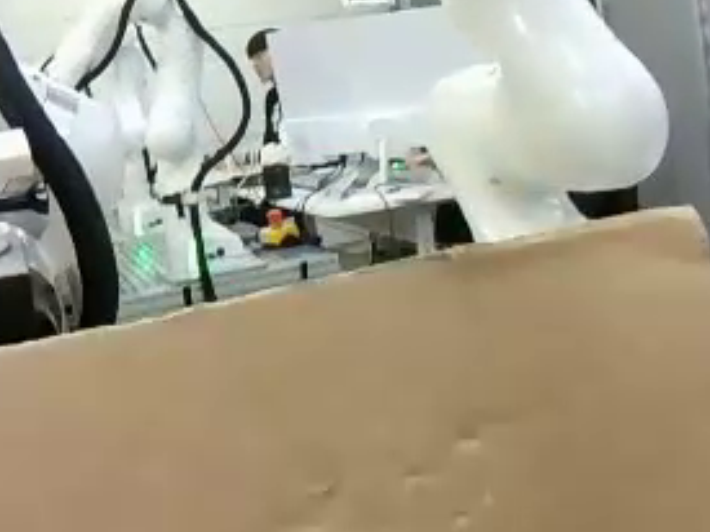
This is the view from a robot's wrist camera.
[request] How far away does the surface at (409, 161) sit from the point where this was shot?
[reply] Approximately 247.8 centimetres.
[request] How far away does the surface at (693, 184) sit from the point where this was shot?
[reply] Approximately 370.6 centimetres.
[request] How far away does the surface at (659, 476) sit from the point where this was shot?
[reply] Approximately 19.4 centimetres.
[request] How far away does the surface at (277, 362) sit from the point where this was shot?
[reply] Approximately 17.3 centimetres.
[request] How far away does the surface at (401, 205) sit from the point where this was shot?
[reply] Approximately 240.6 centimetres.
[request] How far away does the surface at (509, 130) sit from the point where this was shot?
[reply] Approximately 74.5 centimetres.
